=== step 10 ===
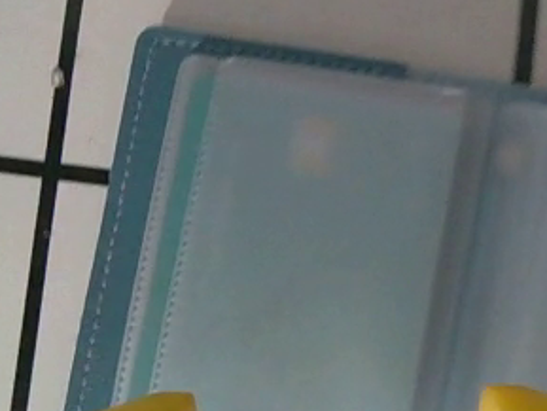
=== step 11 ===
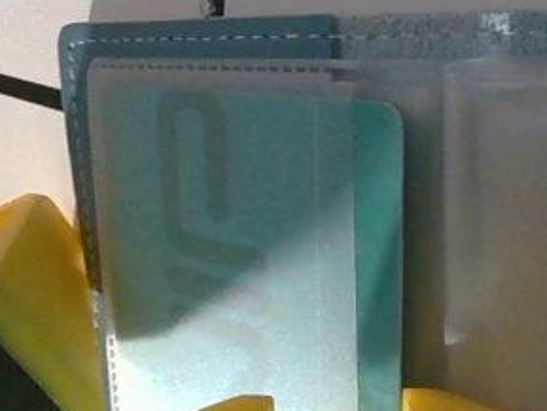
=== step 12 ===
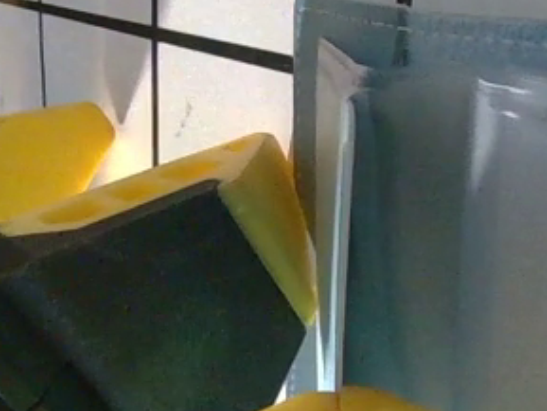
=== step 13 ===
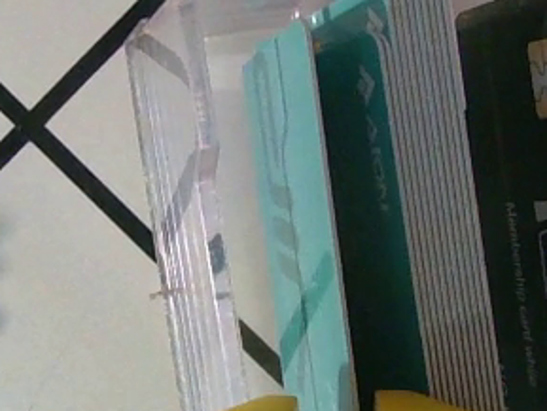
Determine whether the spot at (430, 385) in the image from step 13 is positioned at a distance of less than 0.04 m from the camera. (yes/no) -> No.
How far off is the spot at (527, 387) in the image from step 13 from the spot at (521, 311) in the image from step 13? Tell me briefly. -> About 0.012 m.
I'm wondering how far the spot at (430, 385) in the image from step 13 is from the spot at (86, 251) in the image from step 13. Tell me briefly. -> I get 0.083 m.
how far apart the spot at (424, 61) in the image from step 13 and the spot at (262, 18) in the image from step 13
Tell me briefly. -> Straight line: 0.063 m.
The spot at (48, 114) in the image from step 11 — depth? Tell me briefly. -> Looks like 0.140 m.
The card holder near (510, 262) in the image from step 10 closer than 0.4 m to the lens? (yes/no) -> Yes.
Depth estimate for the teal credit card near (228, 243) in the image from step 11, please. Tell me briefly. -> It's 0.109 m away.
